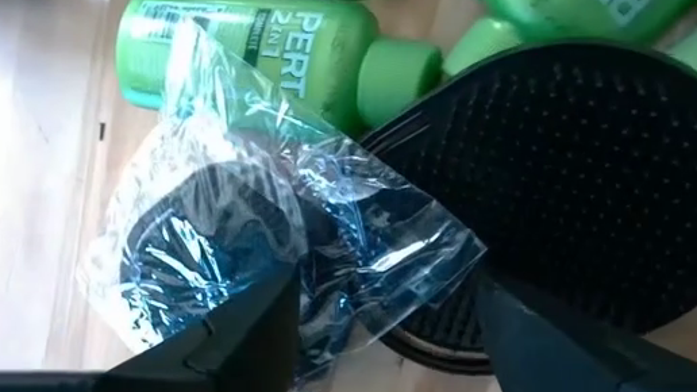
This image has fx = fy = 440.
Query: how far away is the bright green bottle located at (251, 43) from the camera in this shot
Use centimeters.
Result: 12.1 cm
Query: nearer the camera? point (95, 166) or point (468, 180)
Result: point (468, 180)
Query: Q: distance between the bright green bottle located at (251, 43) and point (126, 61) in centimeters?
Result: 4.4 cm
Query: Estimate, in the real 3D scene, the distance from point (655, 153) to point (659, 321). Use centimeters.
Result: 3.7 cm
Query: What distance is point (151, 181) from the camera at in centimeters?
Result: 12.1 cm
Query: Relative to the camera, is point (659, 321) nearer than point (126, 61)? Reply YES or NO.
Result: YES
